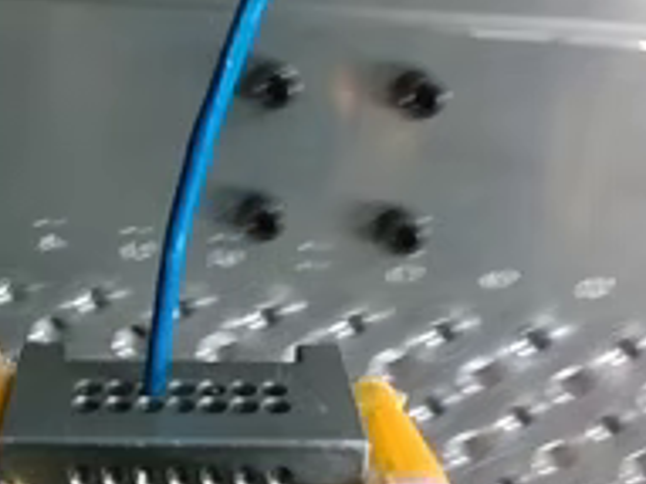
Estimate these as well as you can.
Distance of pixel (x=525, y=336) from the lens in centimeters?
23.7
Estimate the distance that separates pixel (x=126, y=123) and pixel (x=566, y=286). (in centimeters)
10.2
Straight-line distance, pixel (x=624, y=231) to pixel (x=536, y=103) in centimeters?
3.5
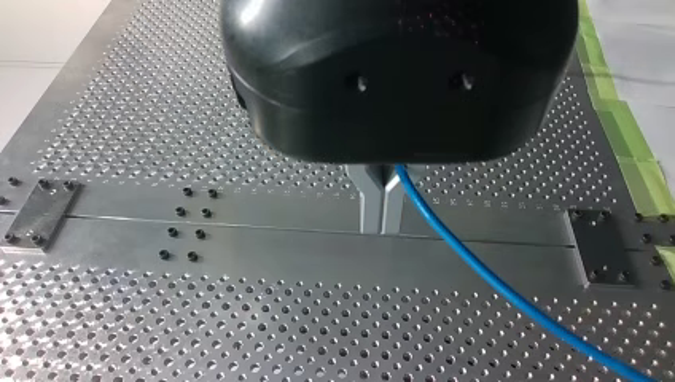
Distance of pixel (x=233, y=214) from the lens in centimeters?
55.8
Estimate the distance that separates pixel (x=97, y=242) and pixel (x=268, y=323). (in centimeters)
21.7
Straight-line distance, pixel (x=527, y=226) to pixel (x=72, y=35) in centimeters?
76.6
